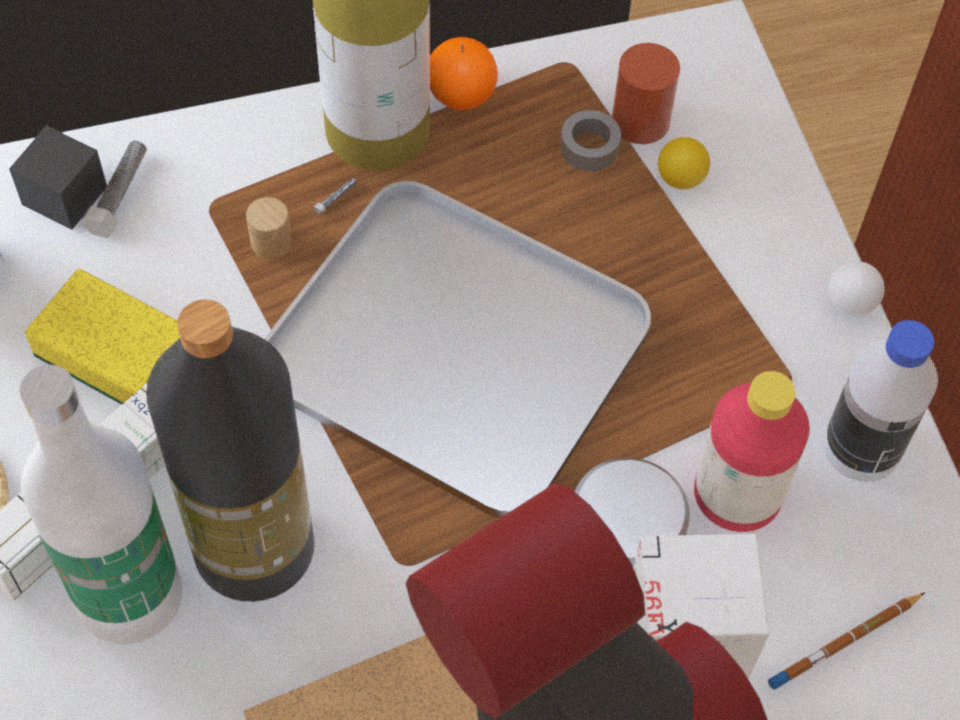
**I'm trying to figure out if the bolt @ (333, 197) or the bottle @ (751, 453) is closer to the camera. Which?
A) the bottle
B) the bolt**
A)

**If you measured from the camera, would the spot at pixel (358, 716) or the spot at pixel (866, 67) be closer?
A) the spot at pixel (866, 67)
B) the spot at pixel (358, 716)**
B)

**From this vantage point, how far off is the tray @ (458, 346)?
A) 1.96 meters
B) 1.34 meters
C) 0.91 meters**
B)

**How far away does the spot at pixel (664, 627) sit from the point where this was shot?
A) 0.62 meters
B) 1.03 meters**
B)

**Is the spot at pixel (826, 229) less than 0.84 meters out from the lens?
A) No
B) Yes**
A)

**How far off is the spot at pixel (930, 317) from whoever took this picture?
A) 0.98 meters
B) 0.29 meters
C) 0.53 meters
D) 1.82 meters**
D)

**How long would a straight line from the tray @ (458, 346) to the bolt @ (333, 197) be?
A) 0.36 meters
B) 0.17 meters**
B)

